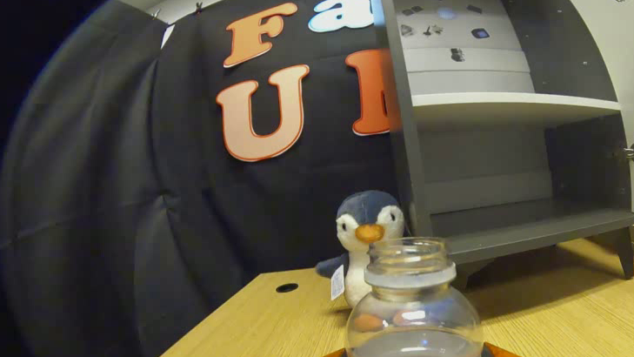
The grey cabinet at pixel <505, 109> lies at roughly 0.292 m from the camera.
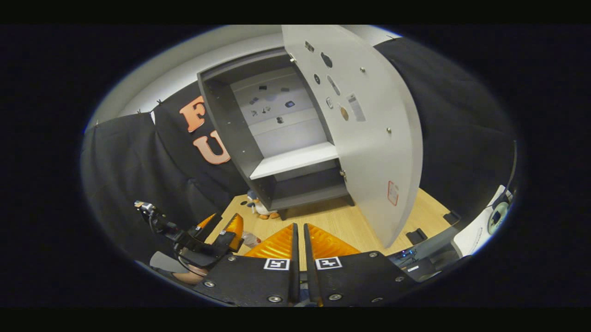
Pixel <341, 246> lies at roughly 0.087 m from the camera.
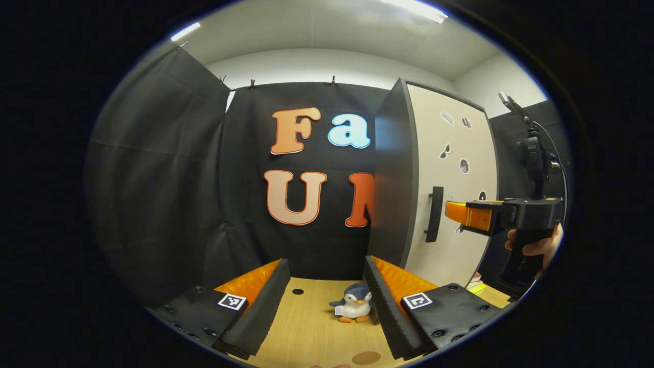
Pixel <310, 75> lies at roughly 0.896 m from the camera.
